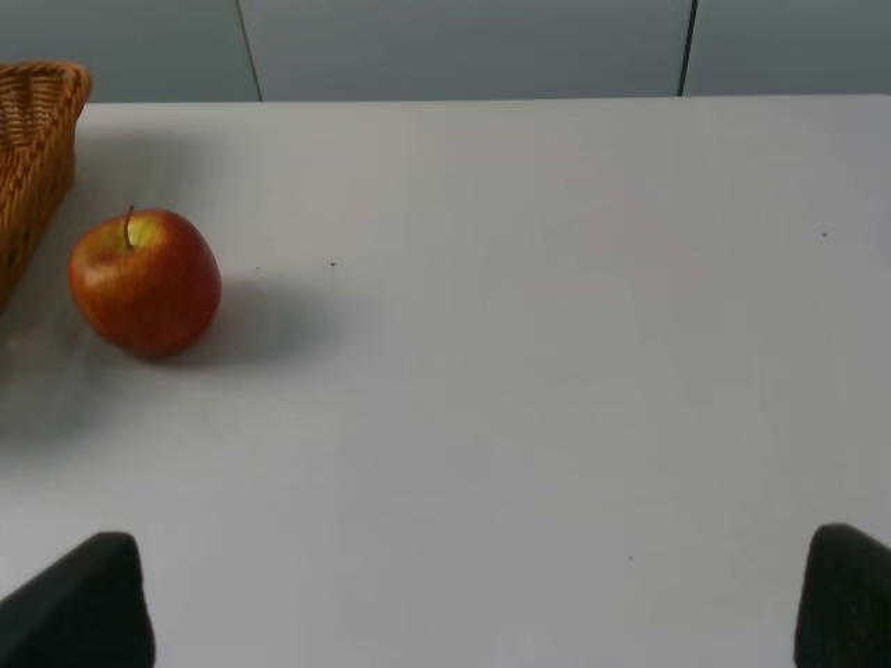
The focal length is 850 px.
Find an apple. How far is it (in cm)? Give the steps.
Location: (145, 279)
Opposite edges: (111, 220), (184, 349)
Apparent size = sqrt((184 - 111)^2 + (349 - 220)^2) = 148 px
Physical size: about 8.4 cm
Depth = focal length * physical size / apparent size = 850 * 8.4 / 148 = 48.2 cm
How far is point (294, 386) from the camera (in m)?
0.485
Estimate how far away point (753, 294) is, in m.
0.525
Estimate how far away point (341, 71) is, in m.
0.868
